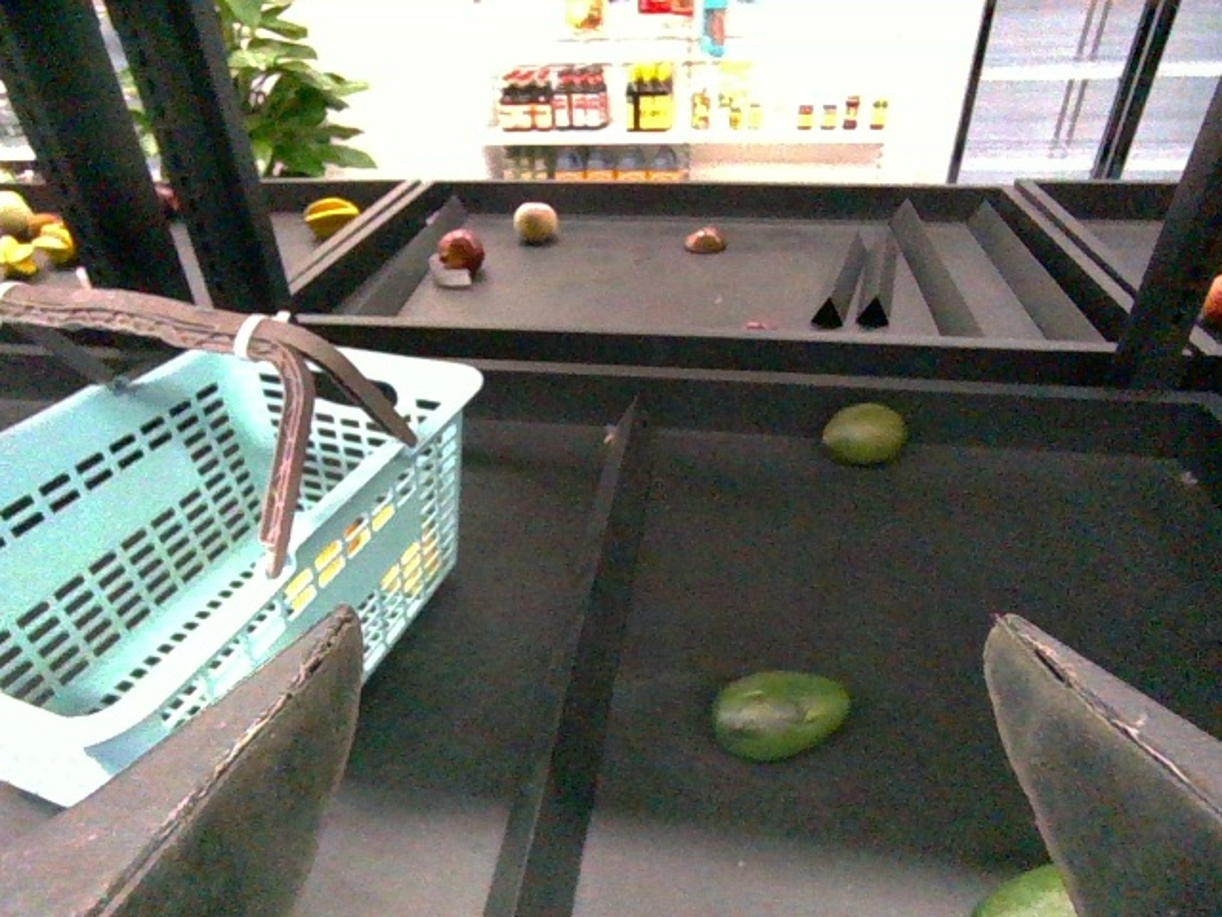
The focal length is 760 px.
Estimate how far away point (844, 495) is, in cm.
79.5
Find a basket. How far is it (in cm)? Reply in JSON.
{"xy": [142, 600], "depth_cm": 62.1}
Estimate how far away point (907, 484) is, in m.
0.808
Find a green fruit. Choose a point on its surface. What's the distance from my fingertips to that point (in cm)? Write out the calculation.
Where the fingertips would meet: at (671, 638), depth ≈ 10.0 cm
Green fruit: at (770, 715), depth ≈ 53.0 cm
Forward = object depth − fingertip depth = 53.0 − 10.0 = 43.0 cm
Right of the fingertips ≈ 10.3 cm
Down from the fingertips ≈ 15.1 cm
Total distance = √(forward² + right² + down²) = √(43.0² + 10.3² + 15.1²) = 46.7 cm
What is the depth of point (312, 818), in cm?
8.6
